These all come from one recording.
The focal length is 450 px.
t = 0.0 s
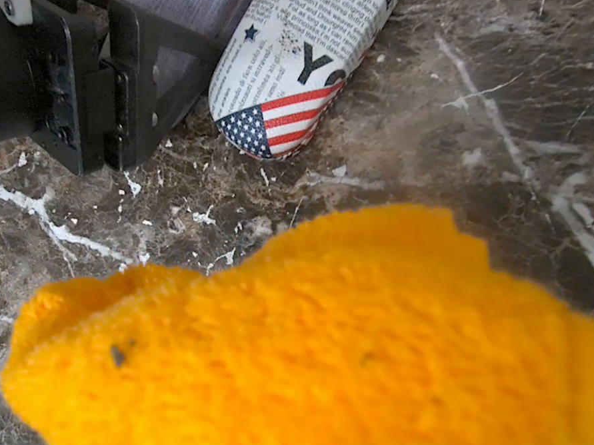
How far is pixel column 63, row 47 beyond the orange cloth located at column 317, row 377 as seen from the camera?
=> 11.2 centimetres
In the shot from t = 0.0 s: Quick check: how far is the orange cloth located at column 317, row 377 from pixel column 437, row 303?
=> 2.0 centimetres
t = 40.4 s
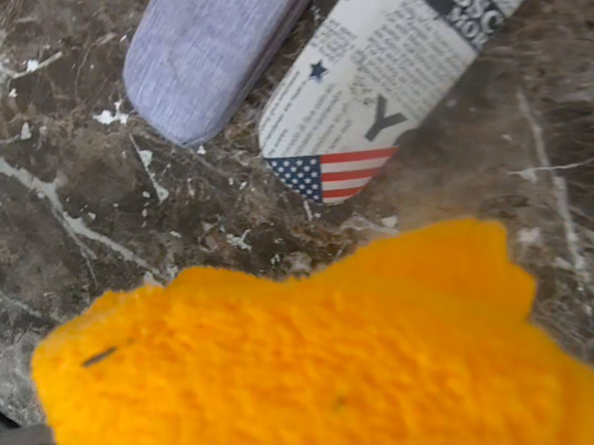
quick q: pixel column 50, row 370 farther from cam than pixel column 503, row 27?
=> no
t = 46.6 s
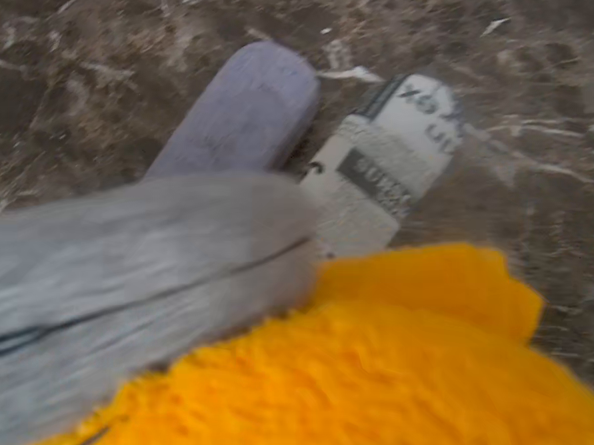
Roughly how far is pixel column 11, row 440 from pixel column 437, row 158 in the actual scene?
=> 24.0 centimetres
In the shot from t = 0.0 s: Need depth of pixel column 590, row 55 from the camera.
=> 22.9 centimetres
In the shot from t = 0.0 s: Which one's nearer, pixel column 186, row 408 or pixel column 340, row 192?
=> pixel column 186, row 408
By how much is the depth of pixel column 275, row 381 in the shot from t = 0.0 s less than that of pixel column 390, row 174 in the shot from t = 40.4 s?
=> 18.1 centimetres
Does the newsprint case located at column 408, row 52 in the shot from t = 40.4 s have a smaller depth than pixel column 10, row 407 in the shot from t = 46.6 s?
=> no
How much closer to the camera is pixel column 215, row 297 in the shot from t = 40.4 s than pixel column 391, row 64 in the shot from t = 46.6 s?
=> 24.9 centimetres
